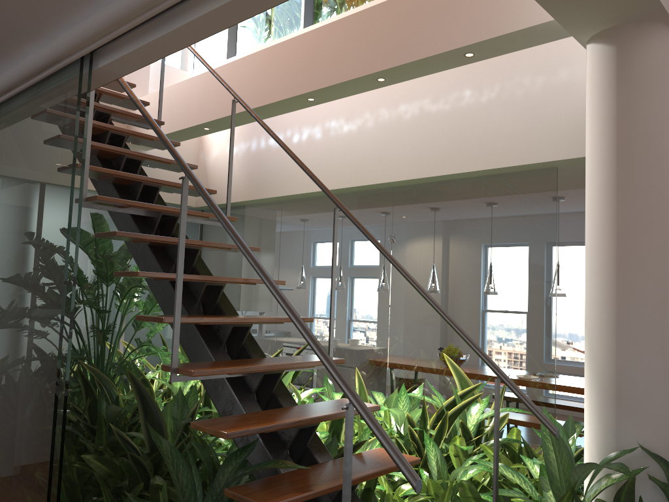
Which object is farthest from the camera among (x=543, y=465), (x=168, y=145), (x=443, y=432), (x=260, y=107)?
(x=260, y=107)

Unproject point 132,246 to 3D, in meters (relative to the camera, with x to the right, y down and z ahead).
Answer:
(-0.97, -0.02, 2.77)

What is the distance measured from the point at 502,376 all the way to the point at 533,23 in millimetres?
1621

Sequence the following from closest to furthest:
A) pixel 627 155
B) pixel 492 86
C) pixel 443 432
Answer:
1. pixel 627 155
2. pixel 443 432
3. pixel 492 86

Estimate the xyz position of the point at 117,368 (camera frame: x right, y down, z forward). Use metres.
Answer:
(-1.31, 0.71, 3.50)

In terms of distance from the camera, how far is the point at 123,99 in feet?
12.1

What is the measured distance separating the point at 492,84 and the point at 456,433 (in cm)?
209

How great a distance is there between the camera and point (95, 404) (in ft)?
11.2

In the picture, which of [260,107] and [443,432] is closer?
[443,432]

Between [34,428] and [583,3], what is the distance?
2.58m

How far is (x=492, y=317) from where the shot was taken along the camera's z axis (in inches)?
142

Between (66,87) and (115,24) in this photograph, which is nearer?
(115,24)

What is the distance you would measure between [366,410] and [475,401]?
1656mm

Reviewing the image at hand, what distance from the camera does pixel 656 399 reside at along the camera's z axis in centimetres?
216

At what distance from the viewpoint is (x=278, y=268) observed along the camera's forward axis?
4.99m

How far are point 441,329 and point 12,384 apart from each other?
8.28 ft

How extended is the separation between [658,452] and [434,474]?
0.89 metres

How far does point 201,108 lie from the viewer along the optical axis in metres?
4.37

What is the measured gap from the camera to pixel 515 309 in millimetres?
3523

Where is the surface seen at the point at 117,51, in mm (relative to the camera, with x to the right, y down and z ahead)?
(-778, -717, 2082)

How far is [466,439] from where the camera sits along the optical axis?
2.95 metres

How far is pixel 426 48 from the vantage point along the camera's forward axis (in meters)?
3.01
